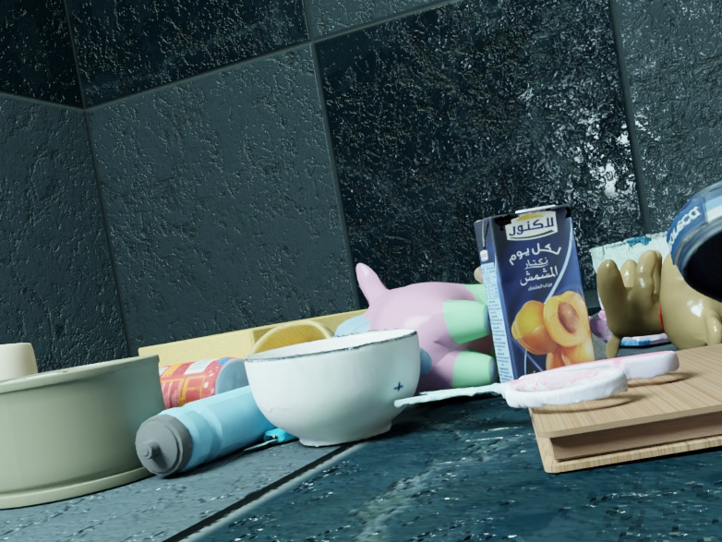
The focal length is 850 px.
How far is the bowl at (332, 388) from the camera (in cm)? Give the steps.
Edges: (253, 398), (419, 370)
Real size ≈ 11.0 cm
Size in the image = √((419 − 253)² + (398 − 370)²) = 168 px
Distance = focal length × real size ÷ size in the image = 850 × 11.0 ÷ 168 = 55.7 cm
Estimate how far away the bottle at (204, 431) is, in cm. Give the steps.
Edges: (137, 456), (258, 408)
Real size ≈ 8.5 cm
Size in the image = √((258 − 137)² + (456 − 408)²) = 130 px
Distance = focal length × real size ÷ size in the image = 850 × 8.5 ÷ 130 = 55.6 cm
